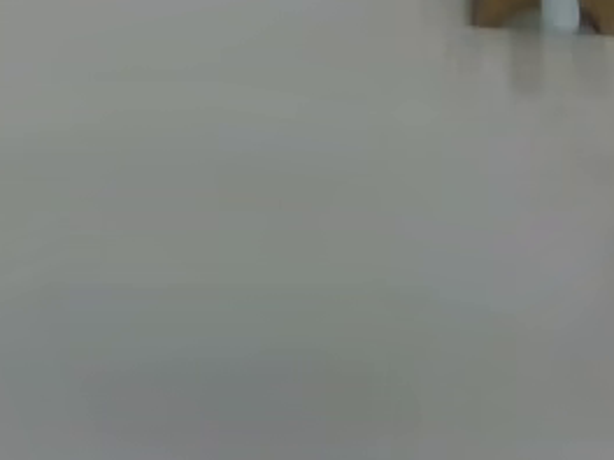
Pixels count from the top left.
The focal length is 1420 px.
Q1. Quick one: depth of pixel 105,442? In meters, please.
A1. 0.495 meters.

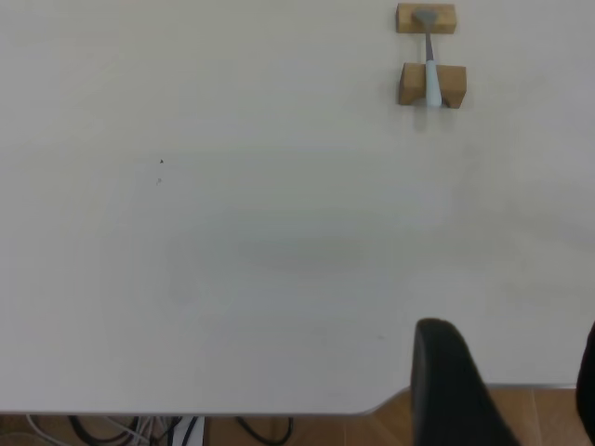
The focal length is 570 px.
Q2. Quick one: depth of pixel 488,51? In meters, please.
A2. 0.598 meters.

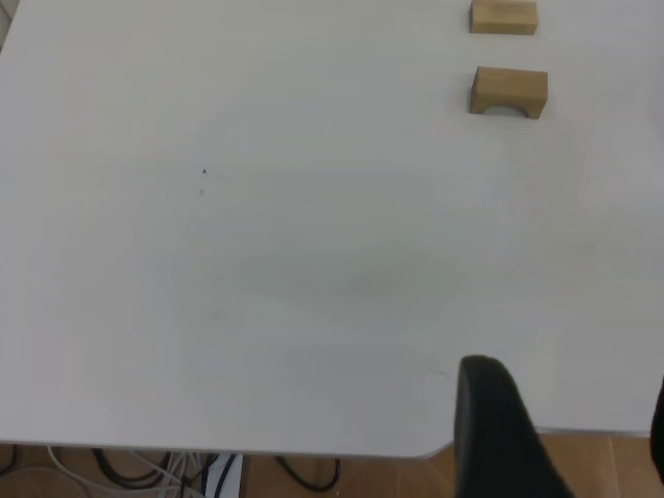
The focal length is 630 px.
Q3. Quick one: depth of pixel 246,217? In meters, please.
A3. 0.535 meters.

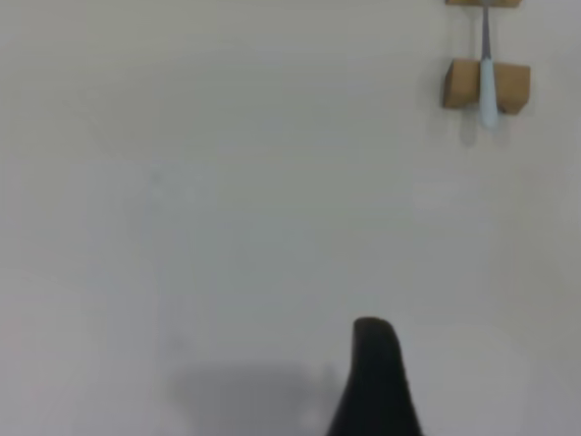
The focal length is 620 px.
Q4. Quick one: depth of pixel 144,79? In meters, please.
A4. 0.538 meters.

